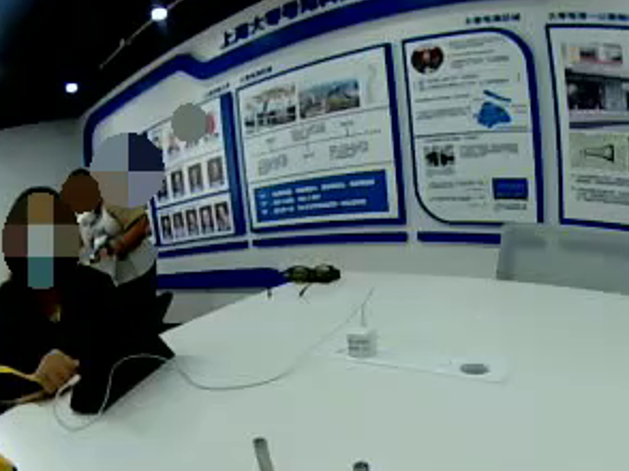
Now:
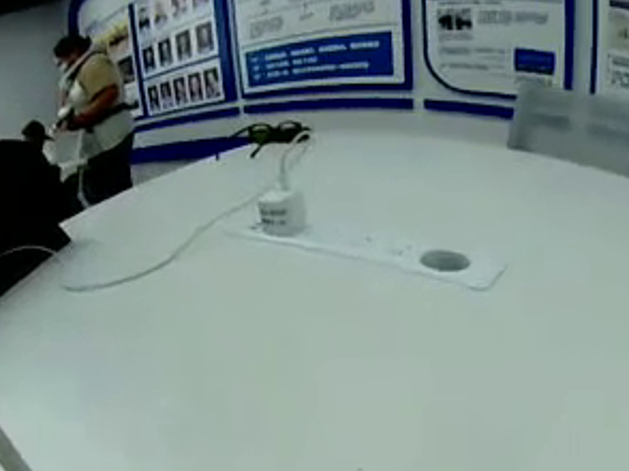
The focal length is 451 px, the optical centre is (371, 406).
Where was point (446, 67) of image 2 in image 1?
[434, 201]
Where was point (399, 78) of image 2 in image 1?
[393, 213]
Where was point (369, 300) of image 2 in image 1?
[438, 394]
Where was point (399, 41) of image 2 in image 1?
[392, 179]
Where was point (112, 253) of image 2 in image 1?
[224, 364]
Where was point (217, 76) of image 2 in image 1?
[227, 209]
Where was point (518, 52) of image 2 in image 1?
[496, 181]
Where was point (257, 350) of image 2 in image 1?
[383, 421]
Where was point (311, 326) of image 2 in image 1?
[410, 408]
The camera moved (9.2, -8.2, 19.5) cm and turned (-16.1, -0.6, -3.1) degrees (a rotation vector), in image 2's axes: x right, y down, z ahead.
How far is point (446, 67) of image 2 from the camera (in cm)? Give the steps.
Match in image 1: (434, 201)
Lens distortion: too large to triangulate
Depth ≈ 160.6 cm
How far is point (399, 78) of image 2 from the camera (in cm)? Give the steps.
Match in image 1: (393, 213)
Lens distortion: too large to triangulate
Depth ≈ 175.3 cm
